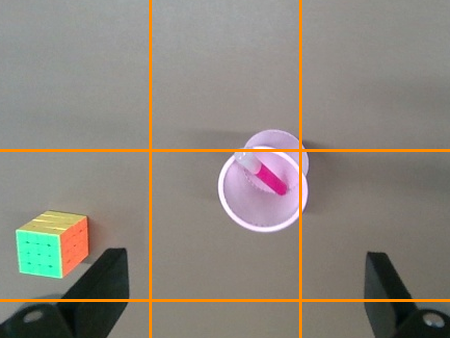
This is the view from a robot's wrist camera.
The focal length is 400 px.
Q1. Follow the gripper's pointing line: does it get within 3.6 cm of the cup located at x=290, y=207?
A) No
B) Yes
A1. A

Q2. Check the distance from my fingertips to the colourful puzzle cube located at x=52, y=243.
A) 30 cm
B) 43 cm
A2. B

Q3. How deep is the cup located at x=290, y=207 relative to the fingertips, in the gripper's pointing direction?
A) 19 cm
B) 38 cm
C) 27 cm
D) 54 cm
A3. C

